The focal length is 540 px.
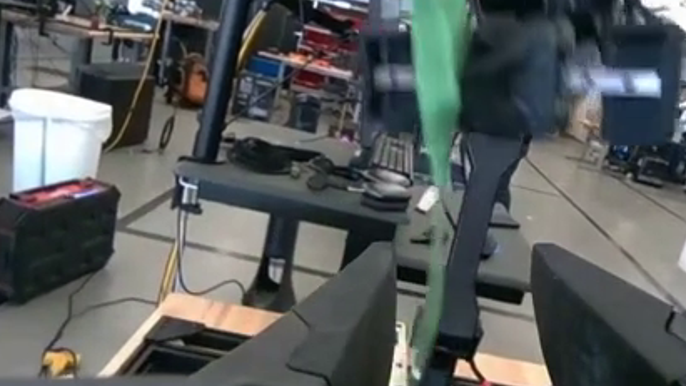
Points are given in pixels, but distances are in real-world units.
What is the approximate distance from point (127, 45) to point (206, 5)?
0.868 m

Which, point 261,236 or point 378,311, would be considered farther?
point 261,236

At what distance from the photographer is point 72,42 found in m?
4.697

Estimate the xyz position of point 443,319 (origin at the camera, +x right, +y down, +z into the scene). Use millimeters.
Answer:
(128, 160, 679)

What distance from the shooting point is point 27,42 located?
4.525 m

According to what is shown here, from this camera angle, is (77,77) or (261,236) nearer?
(261,236)

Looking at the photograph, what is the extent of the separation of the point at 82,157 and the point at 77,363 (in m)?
1.298

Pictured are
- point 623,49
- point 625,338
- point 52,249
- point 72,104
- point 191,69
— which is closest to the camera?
point 625,338

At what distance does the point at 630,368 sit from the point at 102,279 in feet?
8.966

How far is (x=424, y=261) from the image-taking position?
41.73 inches

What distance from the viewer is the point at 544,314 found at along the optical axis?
9.4 cm

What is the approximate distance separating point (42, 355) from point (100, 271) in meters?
0.639

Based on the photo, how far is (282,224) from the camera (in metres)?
2.487

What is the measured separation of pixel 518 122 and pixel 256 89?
236.40 inches

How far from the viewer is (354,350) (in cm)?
6.9

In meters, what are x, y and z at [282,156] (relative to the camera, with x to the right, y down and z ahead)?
(-0.126, -0.081, 1.202)

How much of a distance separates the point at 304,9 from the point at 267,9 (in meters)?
0.119

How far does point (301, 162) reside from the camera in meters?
1.209

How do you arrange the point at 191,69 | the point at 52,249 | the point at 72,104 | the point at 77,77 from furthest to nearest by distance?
the point at 191,69 > the point at 77,77 > the point at 72,104 > the point at 52,249

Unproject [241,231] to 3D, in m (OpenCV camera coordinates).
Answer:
(-0.579, 0.220, 3.277)

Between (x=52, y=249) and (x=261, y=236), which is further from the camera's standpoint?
(x=261, y=236)

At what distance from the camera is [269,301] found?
8.255 ft

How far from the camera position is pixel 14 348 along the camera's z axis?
2.024m
